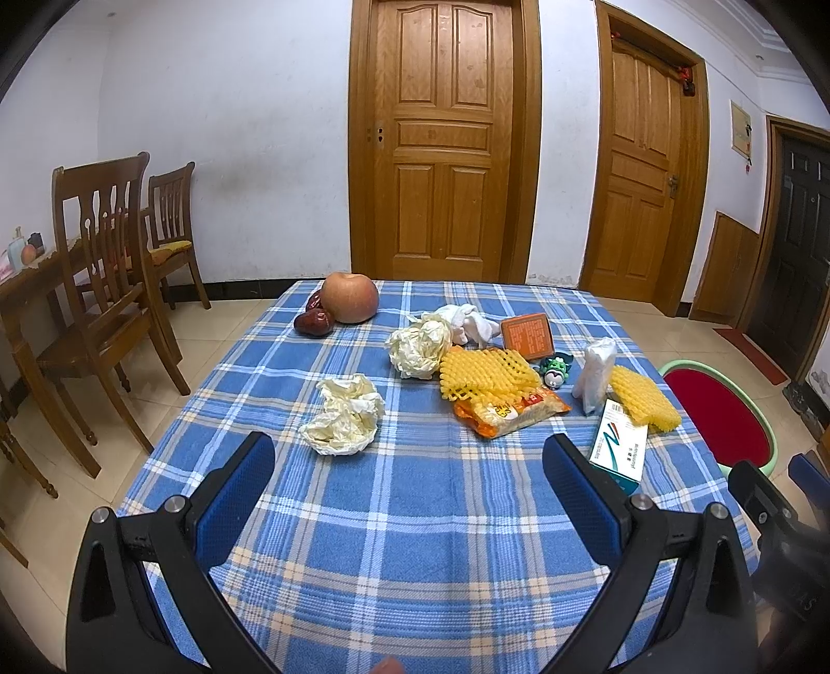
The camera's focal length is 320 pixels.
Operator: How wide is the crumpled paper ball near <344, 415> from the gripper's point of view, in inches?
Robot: 1.8 inches
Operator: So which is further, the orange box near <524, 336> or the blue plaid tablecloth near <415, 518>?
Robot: the orange box
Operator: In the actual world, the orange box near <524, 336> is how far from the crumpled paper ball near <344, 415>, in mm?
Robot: 191 millimeters
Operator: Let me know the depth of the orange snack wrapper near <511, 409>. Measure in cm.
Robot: 25.3 centimeters
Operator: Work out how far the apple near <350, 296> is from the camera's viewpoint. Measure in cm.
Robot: 38.6 centimeters
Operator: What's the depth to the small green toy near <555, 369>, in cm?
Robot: 30.6 centimeters
